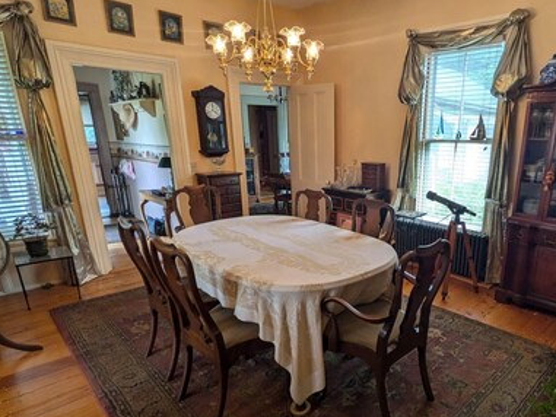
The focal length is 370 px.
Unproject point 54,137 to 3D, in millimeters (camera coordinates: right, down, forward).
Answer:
(-1915, -590, 3832)

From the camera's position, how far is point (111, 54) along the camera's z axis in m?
4.04

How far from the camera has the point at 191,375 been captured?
2.31 meters

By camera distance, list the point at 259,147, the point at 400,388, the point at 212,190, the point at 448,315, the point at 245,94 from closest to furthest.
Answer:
the point at 400,388 → the point at 448,315 → the point at 212,190 → the point at 245,94 → the point at 259,147

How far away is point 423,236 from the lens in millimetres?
3522

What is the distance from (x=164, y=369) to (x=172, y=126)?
2.84 m

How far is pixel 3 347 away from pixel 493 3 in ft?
15.3

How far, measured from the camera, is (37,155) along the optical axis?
3.77m

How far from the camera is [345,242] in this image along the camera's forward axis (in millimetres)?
2293

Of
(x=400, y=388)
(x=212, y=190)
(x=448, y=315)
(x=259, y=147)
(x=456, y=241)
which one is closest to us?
(x=400, y=388)

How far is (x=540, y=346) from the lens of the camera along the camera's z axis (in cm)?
216

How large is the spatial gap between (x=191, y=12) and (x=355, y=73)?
187cm

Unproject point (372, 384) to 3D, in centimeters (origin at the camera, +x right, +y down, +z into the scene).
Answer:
(57, 106, 202)

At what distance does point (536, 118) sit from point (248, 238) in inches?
96.5

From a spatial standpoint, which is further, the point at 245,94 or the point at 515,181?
the point at 245,94

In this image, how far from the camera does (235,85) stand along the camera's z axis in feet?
15.6

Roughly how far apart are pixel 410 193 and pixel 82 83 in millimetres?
5090

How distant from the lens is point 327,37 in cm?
469

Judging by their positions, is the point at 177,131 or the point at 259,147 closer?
the point at 177,131

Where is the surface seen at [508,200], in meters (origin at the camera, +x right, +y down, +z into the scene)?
(2.11, -0.07, 3.01)

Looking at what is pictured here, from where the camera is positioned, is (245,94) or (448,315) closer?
(448,315)

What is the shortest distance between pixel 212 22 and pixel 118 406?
3976 mm

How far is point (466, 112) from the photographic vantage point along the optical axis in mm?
3360
